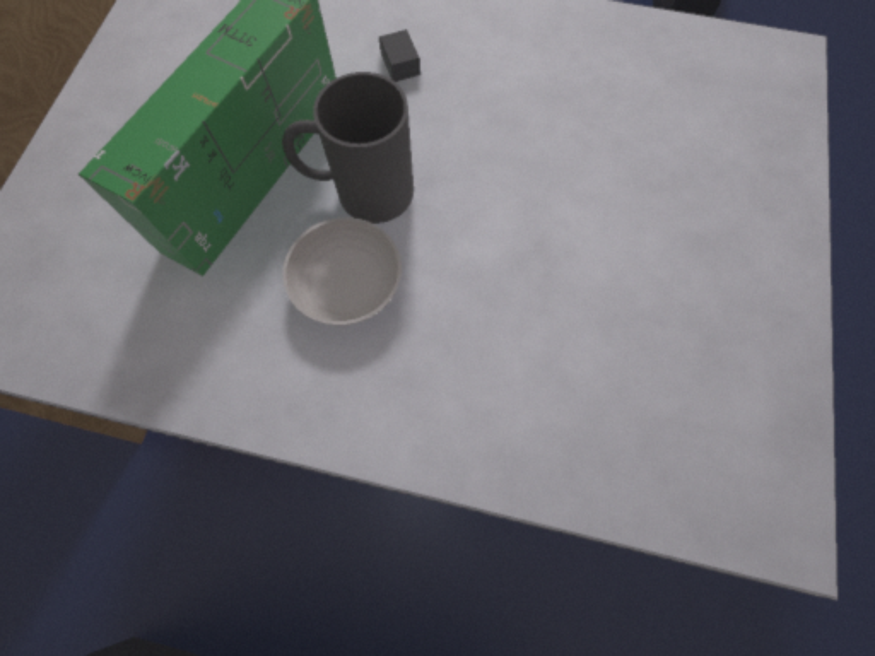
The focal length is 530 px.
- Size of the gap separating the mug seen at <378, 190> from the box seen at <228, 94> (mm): 27 mm
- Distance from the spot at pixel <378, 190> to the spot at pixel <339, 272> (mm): 84 mm
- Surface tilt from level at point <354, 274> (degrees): 0°
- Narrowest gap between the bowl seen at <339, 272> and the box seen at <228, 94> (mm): 69 mm
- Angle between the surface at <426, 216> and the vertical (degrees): 90°
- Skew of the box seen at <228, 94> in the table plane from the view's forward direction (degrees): 29°
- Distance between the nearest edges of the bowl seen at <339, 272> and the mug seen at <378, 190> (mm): 13 mm
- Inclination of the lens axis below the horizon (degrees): 70°
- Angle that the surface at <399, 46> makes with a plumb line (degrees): 90°
